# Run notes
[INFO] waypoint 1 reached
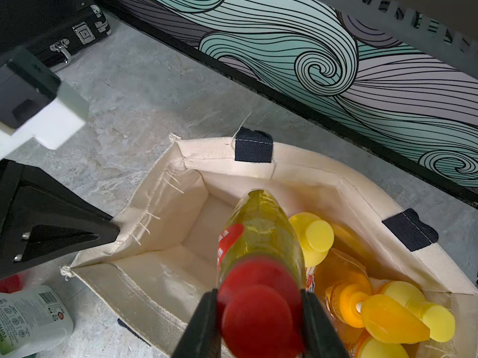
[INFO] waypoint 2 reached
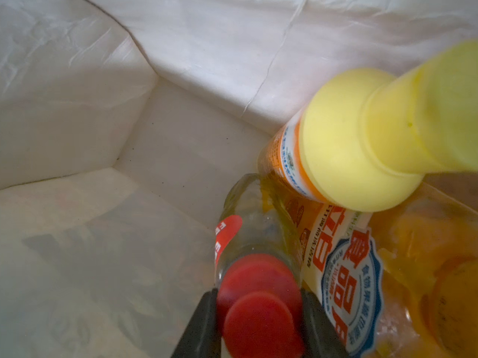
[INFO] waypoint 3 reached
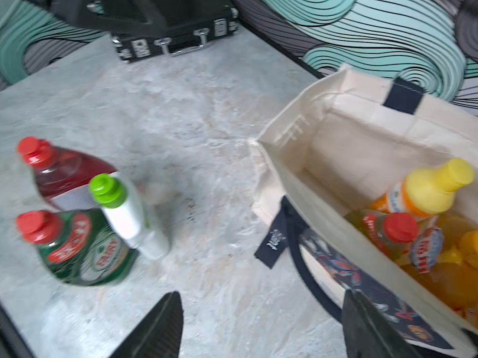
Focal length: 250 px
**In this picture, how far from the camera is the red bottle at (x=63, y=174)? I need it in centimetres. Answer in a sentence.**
The red bottle at (x=63, y=174) is at a depth of 32.1 cm.

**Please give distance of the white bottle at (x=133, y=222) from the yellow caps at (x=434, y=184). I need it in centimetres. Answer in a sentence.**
The direct distance between the white bottle at (x=133, y=222) and the yellow caps at (x=434, y=184) works out to 34.6 cm.

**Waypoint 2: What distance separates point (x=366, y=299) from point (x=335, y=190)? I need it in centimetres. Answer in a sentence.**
A string stretched from point (x=366, y=299) to point (x=335, y=190) would measure 4.9 cm.

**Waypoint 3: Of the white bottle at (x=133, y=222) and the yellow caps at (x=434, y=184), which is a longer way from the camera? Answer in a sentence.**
Between the white bottle at (x=133, y=222) and the yellow caps at (x=434, y=184), the greater distance from the camera belongs to the white bottle.

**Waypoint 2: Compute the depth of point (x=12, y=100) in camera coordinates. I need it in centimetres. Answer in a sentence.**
Looking through the camera, point (x=12, y=100) is about 13.4 cm away.

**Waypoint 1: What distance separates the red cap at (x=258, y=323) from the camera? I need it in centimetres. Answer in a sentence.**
The distance between the lens and the red cap at (x=258, y=323) is 7.9 cm.

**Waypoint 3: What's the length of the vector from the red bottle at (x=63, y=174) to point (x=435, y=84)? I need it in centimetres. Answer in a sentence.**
Point (x=435, y=84) lies at a distance from the red bottle at (x=63, y=174) of about 65.1 cm.

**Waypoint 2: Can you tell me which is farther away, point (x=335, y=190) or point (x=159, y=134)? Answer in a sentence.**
Checking point (x=335, y=190) against point (x=159, y=134), the farther from the camera turns out to be point (x=159, y=134).

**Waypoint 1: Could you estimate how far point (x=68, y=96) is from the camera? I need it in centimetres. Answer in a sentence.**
Point (x=68, y=96) lies at roughly 14.8 cm from the camera.

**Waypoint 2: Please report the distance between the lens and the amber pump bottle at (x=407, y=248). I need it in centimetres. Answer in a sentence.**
The amber pump bottle at (x=407, y=248) lies at roughly 9.9 cm from the camera.

